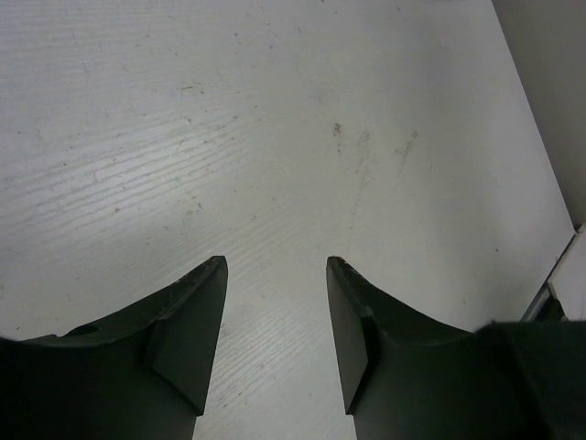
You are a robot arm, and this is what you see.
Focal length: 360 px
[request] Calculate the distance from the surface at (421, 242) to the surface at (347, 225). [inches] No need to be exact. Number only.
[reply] 3
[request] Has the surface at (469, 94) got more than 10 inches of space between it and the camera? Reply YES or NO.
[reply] YES
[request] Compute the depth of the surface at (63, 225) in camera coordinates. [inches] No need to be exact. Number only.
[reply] 6
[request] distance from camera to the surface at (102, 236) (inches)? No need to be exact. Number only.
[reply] 7
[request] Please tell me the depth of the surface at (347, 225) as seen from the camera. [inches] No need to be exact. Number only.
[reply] 10
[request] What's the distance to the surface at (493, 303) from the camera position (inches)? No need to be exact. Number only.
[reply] 14
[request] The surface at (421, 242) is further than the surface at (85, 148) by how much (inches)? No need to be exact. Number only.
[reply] 5
